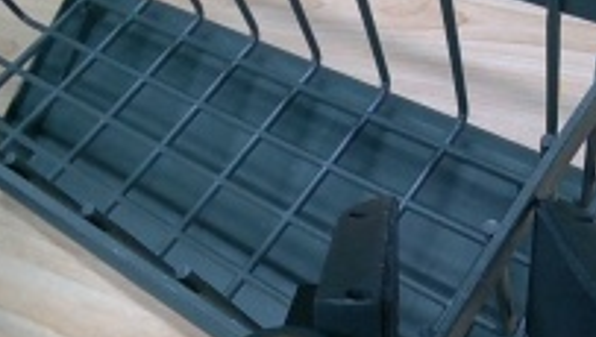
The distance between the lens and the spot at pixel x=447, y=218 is 18.6 centimetres.
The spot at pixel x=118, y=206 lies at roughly 24.1 centimetres from the camera.
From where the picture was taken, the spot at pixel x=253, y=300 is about 20.4 centimetres away.
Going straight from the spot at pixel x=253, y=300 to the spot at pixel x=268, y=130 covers 6.4 centimetres.
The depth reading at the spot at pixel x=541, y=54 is 24.0 centimetres.
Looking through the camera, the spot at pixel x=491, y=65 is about 24.5 centimetres away.
